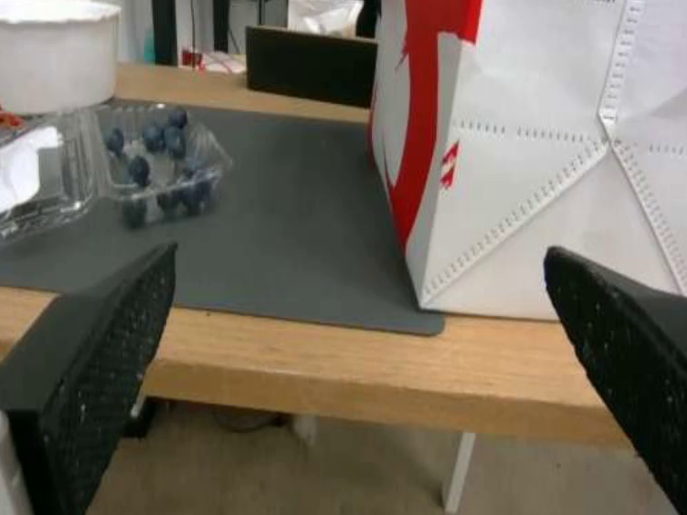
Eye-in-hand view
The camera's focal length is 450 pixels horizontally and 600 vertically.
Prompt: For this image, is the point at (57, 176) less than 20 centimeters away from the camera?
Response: no

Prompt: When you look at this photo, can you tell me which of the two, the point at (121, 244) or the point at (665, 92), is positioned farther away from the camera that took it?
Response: the point at (121, 244)

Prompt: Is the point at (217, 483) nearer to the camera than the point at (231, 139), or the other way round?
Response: the point at (231, 139)

